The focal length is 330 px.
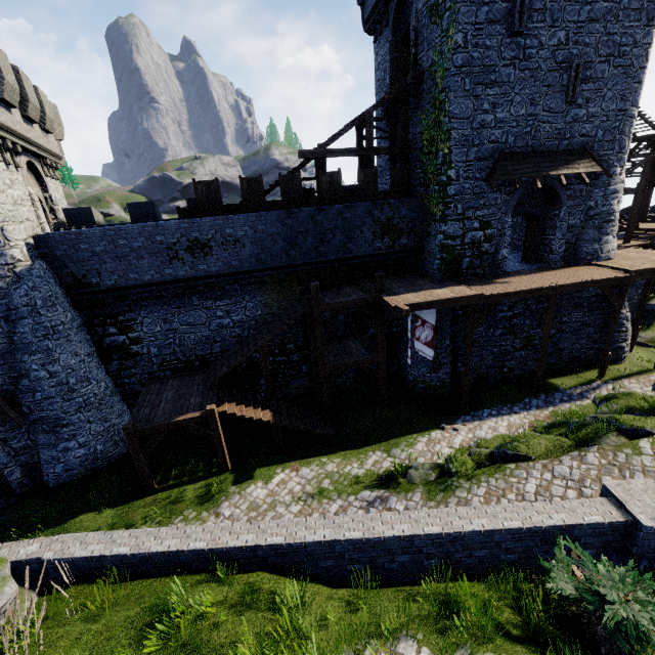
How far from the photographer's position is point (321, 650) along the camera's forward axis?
4723 millimetres

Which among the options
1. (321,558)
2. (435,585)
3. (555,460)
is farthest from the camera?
(555,460)

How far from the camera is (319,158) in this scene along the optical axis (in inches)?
658

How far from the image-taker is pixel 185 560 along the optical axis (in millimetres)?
6344

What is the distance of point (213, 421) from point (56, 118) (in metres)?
19.8

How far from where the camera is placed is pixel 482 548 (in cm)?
630

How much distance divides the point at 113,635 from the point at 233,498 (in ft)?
25.2

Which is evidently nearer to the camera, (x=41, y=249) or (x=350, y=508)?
(x=350, y=508)

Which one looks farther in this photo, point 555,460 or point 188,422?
point 188,422

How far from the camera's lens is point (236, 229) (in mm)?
15344

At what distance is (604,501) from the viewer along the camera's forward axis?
6.43 meters

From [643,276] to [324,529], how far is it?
18.6m

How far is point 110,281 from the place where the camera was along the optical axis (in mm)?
14656

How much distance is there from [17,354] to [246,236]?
1029 cm

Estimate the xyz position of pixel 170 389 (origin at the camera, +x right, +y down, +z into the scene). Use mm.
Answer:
(-7064, 2784, 14727)

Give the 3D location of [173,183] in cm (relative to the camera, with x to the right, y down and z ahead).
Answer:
(-3621, -3381, 7700)

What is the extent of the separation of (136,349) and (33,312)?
177 inches

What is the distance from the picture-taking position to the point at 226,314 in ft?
55.9

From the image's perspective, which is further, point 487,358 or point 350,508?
point 487,358

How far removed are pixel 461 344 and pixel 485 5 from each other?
46.9ft

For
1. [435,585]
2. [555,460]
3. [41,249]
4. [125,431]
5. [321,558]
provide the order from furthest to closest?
[41,249]
[125,431]
[555,460]
[321,558]
[435,585]

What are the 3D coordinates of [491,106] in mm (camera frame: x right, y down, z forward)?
(7179, -9639, 14312)

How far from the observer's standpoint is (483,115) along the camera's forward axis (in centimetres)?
1437
